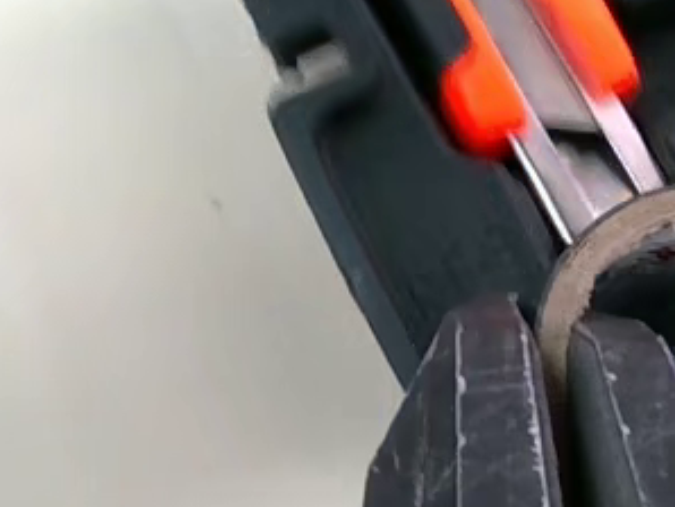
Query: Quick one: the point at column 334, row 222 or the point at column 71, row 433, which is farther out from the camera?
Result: The point at column 71, row 433
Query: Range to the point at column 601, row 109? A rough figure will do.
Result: Roughly 5 inches
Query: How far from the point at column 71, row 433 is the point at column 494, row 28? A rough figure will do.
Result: Roughly 3 inches
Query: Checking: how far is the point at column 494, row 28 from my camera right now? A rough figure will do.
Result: Roughly 5 inches
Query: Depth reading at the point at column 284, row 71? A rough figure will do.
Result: Roughly 5 inches
